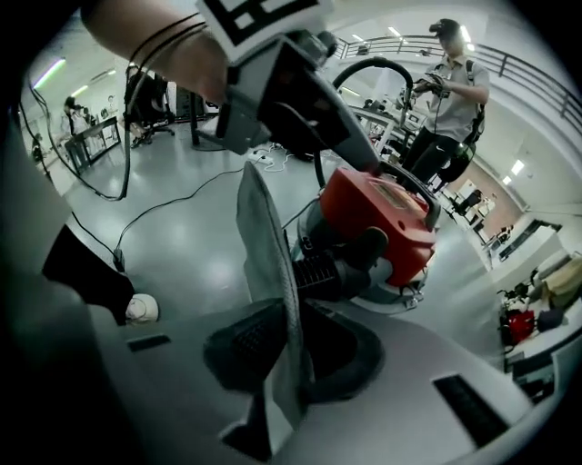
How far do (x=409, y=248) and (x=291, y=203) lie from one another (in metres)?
0.756

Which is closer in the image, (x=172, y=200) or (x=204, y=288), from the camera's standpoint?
(x=204, y=288)

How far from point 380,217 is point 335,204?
0.072 meters

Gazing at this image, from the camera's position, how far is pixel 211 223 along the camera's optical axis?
0.623 meters

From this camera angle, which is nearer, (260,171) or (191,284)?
(191,284)

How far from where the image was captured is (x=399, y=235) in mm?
135

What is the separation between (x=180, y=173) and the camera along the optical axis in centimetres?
84.3

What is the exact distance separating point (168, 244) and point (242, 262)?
0.369 meters

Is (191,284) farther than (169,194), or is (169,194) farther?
(169,194)

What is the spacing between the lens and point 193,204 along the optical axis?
2.203 ft

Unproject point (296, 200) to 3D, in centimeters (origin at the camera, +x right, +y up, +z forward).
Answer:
(0.4, 21.1, 88.4)

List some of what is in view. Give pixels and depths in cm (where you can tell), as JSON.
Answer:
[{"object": "vacuum cleaner", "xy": [377, 219]}, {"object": "floor", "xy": [183, 228], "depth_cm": 56.6}, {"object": "dust bag", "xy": [268, 264]}]

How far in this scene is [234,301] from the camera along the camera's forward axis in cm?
43.8

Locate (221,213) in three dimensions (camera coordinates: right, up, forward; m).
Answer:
(-0.394, 0.099, 0.676)

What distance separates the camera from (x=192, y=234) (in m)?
0.559

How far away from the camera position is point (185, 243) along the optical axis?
52.1 cm

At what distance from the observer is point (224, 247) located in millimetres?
561

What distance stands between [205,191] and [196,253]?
461 millimetres
